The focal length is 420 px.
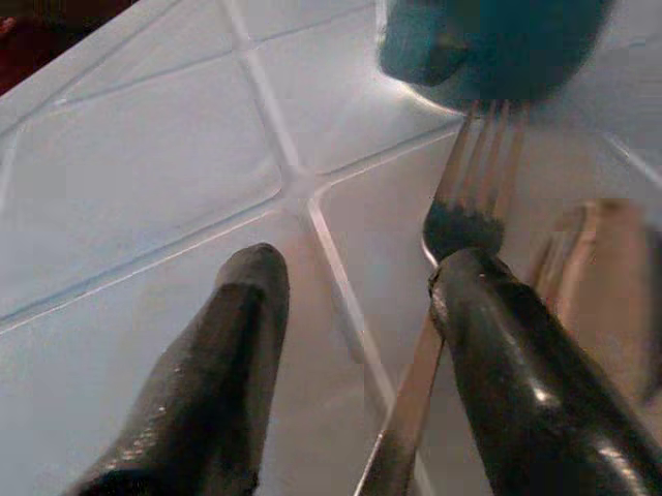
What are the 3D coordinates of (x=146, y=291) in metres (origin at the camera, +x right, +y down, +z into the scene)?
(-0.052, 0.014, 0.118)

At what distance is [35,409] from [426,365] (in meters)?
0.09

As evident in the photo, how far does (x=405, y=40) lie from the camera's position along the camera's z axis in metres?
0.12

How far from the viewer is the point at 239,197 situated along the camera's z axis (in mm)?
134

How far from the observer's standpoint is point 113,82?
0.600 feet

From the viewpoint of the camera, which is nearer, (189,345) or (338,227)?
(189,345)

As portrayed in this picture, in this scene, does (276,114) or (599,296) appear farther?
(276,114)

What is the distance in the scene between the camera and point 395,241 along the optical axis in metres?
0.12

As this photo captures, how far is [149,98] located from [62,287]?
90 millimetres

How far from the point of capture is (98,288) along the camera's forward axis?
0.12m

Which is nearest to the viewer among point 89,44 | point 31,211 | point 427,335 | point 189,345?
point 189,345

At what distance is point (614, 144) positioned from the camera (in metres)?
0.13

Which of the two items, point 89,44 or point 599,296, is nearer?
point 599,296

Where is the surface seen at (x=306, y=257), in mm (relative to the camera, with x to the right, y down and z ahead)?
(-7, 4, 119)

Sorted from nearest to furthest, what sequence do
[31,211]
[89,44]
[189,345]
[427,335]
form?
[189,345] < [427,335] < [31,211] < [89,44]

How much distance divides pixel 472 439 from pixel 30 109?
0.20 meters

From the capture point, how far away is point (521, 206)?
0.392ft

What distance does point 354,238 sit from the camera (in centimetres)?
12.2

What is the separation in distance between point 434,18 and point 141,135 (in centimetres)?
11.2

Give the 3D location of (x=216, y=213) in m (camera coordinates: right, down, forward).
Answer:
(-0.036, -0.009, 0.131)

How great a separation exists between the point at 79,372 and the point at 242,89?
0.12 m

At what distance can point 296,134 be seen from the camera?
15.1cm

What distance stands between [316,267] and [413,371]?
3.8 cm
